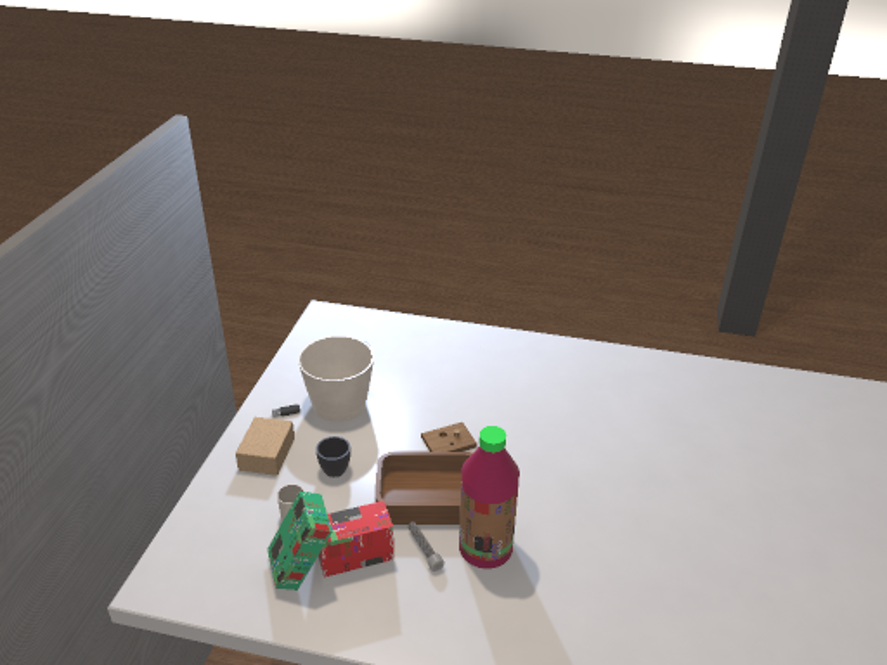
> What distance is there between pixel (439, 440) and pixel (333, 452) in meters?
0.150 m
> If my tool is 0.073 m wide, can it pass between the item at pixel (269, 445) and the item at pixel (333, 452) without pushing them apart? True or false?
false
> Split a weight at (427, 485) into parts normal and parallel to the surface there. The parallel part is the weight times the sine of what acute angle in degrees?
0 degrees
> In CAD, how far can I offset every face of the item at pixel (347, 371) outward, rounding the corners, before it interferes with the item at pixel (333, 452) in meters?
0.068 m
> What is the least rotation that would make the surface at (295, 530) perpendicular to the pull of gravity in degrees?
61 degrees
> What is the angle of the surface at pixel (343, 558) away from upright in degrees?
0 degrees
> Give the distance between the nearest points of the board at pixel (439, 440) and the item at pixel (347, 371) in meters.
0.101 m
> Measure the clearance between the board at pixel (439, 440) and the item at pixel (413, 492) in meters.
0.019 m
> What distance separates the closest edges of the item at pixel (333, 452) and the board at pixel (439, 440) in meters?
0.113 m
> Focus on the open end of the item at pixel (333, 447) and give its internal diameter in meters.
0.041 m
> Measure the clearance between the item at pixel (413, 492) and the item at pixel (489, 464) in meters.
0.008 m
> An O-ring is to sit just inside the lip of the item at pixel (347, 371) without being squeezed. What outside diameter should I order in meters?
0.104 m
